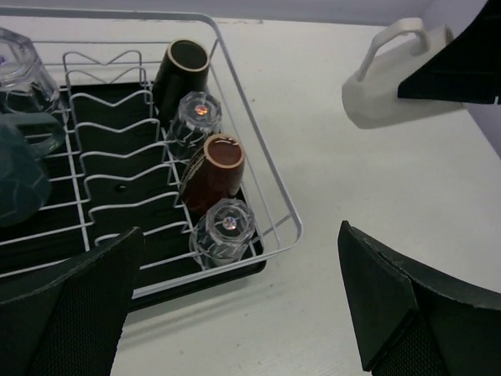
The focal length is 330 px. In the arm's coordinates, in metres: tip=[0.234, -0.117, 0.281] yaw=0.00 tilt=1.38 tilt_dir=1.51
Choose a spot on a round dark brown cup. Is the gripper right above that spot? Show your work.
Round dark brown cup: pixel (211, 180)
Spot straight below the gripper: (179, 330)
Offset right in the picture ≈ 0.005 m
Offset up in the picture ≈ 0.126 m
Picture right, in the arm's axes = (cos(yaw), sin(yaw)) = (cos(0.00), sin(0.00)) = (1.000, 0.000)
Picture up, in the arm's axes = (-sin(yaw), cos(yaw)) = (0.000, 1.000)
Move = offset right * picture right + offset up * picture up = 0.005 * (1.000, 0.000) + 0.126 * (0.000, 1.000) = (0.005, 0.126) m
Goal = tip + move = (0.234, -0.117) + (0.005, 0.126) = (0.239, 0.009) m
Length of the move = sqrt(0.005^2 + 0.126^2) = 0.126 m
Lined up (within 0.02 m)? 0.126 >= 0.02, so no
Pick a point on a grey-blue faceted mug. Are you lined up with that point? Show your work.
Grey-blue faceted mug: pixel (17, 184)
Spot straight below the gripper: (179, 330)
Offset right in the picture ≈ -0.160 m
Offset up in the picture ≈ 0.096 m
Picture right, in the arm's axes = (cos(yaw), sin(yaw)) = (cos(0.00), sin(0.00)) = (1.000, 0.000)
Picture up, in the arm's axes = (-sin(yaw), cos(yaw)) = (0.000, 1.000)
Move = offset right * picture right + offset up * picture up = -0.160 * (1.000, 0.000) + 0.096 * (0.000, 1.000) = (-0.160, 0.096) m
Goal = tip + move = (0.234, -0.117) + (-0.160, 0.096) = (0.074, -0.021) m
Length of the move = sqrt((-0.160)^2 + 0.096^2) = 0.187 m
Lined up (within 0.02 m)? 0.187 >= 0.02, so no
